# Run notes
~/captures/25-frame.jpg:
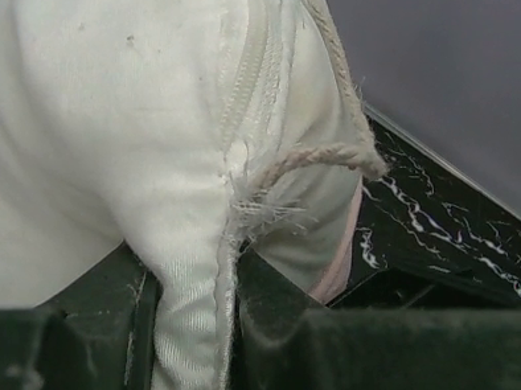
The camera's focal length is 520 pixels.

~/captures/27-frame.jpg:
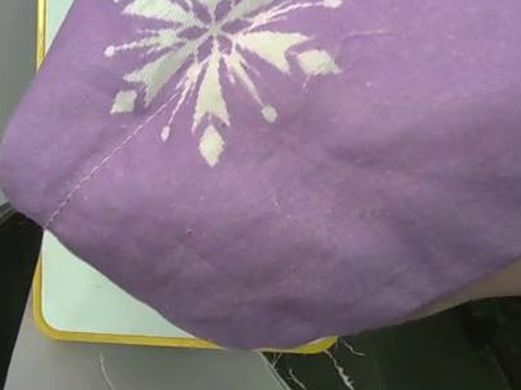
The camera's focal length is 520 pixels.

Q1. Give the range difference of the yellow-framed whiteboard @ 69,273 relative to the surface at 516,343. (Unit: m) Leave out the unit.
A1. 0.276

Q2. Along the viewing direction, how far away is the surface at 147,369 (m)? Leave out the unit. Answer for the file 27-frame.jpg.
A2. 0.388

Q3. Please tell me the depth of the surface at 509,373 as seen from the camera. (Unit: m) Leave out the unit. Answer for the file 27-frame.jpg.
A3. 0.079

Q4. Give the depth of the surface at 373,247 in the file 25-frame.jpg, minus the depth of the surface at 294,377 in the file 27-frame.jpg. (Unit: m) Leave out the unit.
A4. 0.380

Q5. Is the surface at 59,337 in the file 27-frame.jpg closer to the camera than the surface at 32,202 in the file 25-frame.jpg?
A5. Nope

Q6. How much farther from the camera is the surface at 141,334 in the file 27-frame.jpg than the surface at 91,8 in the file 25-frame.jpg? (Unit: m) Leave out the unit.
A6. 0.232

